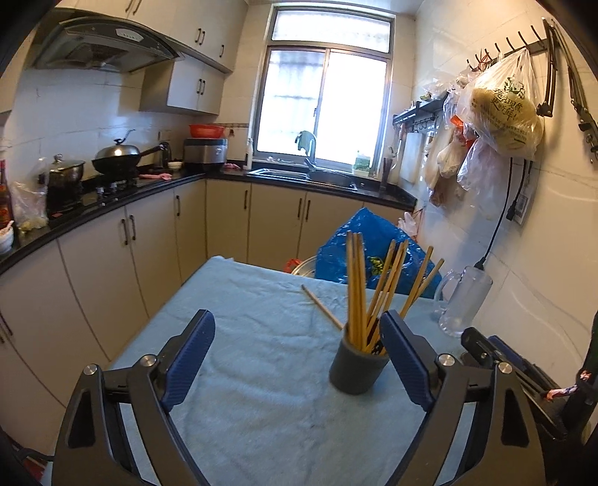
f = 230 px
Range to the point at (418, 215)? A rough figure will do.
124 cm, roughly.

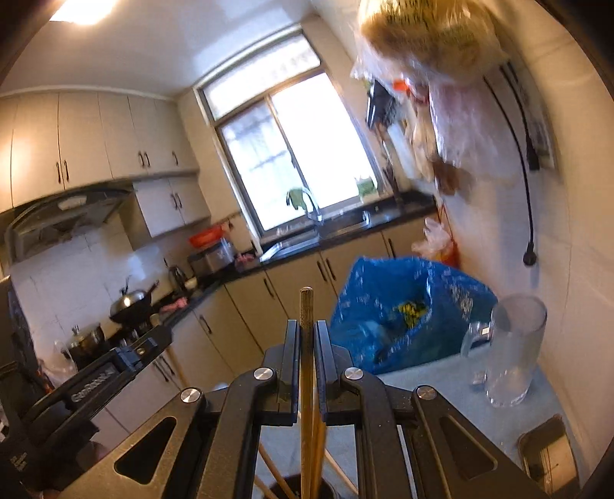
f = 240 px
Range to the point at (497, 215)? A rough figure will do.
46 cm, roughly.

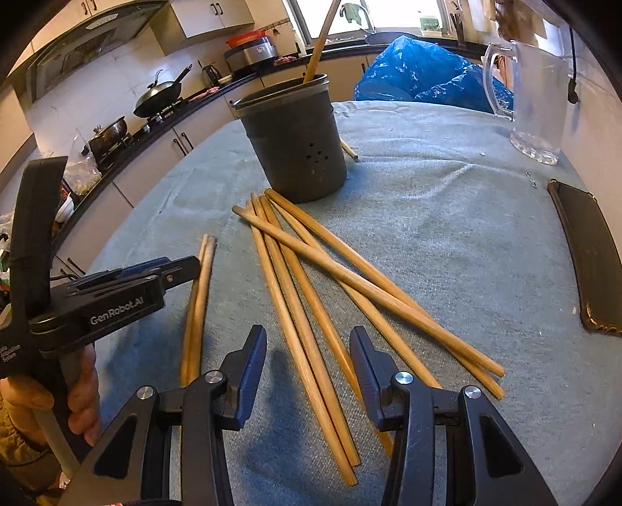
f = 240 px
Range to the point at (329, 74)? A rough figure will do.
103 cm, roughly.

